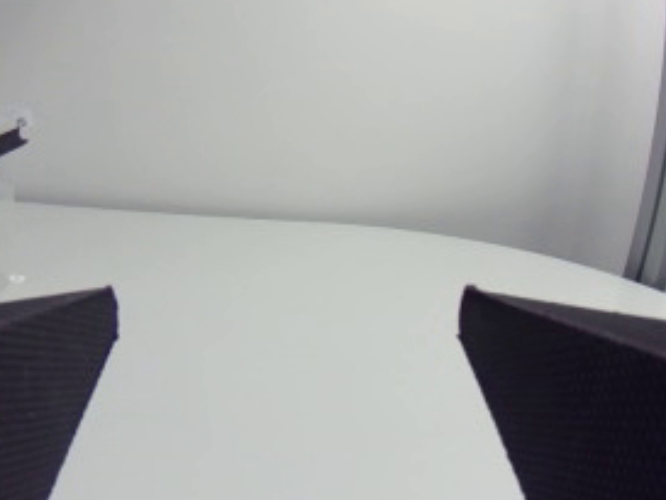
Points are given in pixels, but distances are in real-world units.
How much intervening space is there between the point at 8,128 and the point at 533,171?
2.471 feet

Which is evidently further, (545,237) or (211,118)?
(545,237)

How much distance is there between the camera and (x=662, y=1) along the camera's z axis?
0.778 meters

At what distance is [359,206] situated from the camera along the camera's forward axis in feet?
2.752

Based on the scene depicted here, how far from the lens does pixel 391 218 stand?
0.853 metres

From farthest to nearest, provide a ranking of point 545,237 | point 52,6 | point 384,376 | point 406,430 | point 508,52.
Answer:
point 545,237
point 508,52
point 52,6
point 384,376
point 406,430

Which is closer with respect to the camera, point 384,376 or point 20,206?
point 384,376

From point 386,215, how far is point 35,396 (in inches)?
31.19

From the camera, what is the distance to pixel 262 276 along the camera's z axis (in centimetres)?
61.2

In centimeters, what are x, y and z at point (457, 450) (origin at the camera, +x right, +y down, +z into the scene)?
(8.7, 14.2, 36.6)

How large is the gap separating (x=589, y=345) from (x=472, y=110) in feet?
2.604

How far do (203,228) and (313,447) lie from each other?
0.442 m

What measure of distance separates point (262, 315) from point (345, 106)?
0.379 m

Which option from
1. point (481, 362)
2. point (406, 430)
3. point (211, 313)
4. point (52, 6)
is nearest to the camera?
point (481, 362)

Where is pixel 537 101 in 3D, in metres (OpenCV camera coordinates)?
(0.329, -0.226, 0.816)

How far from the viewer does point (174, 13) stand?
2.295ft

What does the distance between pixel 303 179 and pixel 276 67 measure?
16.9 centimetres

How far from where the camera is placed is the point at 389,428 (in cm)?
38.5

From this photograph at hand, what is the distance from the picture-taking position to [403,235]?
2.602ft

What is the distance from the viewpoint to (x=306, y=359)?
464mm

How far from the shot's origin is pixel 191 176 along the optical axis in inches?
31.04

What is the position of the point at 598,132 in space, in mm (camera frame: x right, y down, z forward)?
(453, -182, 850)

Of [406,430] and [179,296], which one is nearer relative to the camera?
[406,430]
